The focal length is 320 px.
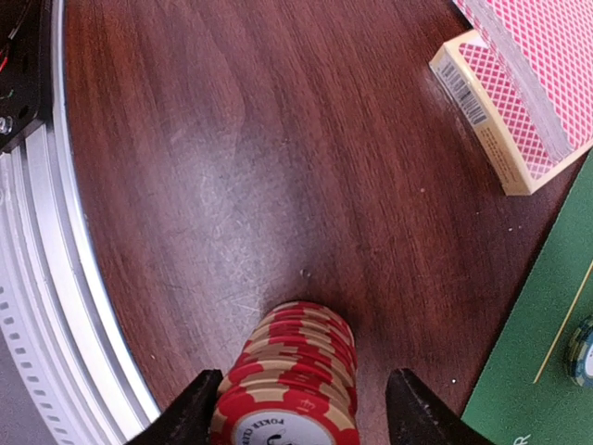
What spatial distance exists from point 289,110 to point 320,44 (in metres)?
0.032

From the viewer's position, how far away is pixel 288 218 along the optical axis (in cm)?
12.3

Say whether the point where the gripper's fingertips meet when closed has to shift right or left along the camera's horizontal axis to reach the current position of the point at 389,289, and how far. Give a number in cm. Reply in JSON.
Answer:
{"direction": "right", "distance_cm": 3.4}

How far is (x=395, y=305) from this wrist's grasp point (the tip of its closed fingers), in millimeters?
51

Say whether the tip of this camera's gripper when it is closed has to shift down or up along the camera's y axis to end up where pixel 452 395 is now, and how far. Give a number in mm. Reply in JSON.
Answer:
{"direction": "down", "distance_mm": 28}

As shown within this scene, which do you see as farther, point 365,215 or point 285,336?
point 365,215

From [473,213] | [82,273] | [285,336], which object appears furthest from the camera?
[82,273]

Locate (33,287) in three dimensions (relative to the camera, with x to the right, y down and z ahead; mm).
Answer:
(-163, 41, 140)

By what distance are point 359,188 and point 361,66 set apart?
51 mm

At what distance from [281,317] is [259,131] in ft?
0.237

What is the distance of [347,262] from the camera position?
0.122 meters

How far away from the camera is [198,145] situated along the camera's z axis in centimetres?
12.6

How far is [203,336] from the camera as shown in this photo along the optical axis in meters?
0.131

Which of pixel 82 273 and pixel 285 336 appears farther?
pixel 82 273

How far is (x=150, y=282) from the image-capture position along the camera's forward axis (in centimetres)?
13.2

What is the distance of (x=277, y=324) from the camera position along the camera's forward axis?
0.099 metres

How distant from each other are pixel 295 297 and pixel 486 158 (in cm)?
9.8

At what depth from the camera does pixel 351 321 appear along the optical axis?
0.123 m

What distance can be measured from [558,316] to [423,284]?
7.6 centimetres

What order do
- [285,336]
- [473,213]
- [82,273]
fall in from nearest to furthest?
[285,336], [473,213], [82,273]

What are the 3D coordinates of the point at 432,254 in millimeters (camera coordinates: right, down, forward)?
(52, 14, 118)

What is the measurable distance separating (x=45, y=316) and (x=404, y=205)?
206 millimetres

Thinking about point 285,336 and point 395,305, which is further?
point 395,305

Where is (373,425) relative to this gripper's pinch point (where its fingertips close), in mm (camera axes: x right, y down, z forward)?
(33, 43, 33)

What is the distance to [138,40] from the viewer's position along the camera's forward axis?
126 mm

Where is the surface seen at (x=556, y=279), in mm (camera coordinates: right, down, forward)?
(117, 27, 110)

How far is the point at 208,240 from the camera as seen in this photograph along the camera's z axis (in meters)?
0.128
